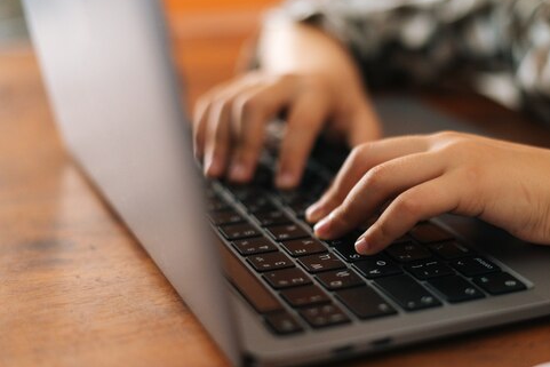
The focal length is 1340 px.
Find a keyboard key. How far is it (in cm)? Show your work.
Location: (407, 293)
Endpoints: (376, 280), (439, 305)
Size in pixels = √((439 - 376)² + (305 - 280)²) = 68 px
True size ≈ 2.7 cm
Distance from the camera = focal length × true size / size in pixels = 1340 × 2.7 / 68 = 53.2 cm
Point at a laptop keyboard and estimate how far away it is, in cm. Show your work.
Location: (335, 264)
Endpoints: (212, 223), (523, 289)
Size in pixels = √((523 - 212)² + (289 - 223)²) = 318 px
True size ≈ 13.4 cm
Distance from the camera = focal length × true size / size in pixels = 1340 × 13.4 / 318 = 56.5 cm
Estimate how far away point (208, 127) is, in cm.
73.7
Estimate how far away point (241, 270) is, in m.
0.560
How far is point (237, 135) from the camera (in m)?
0.730
